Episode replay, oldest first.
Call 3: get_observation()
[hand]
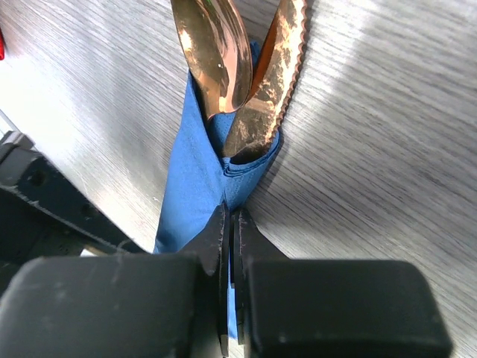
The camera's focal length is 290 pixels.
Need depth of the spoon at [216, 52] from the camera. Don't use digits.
Four inches
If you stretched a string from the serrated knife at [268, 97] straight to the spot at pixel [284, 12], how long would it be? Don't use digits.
One inch
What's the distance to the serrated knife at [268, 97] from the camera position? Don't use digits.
Four inches
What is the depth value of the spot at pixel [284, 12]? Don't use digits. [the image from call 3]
Three inches
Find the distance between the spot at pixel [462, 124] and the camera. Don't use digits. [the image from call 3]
Three inches
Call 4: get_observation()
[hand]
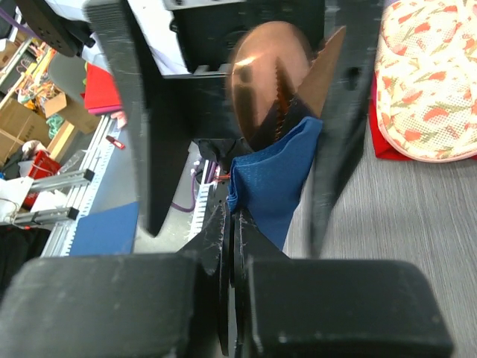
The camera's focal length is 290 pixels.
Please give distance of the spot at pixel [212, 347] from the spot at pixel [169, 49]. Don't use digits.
Eleven inches
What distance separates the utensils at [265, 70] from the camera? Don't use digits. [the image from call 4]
Five inches
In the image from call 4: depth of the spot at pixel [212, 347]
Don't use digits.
Three inches
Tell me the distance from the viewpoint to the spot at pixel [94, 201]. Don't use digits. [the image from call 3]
Fourteen inches
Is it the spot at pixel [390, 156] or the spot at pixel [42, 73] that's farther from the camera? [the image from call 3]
The spot at pixel [42, 73]
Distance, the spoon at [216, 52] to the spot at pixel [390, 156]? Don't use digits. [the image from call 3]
Three inches
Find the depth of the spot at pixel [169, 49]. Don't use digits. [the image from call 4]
Eleven inches
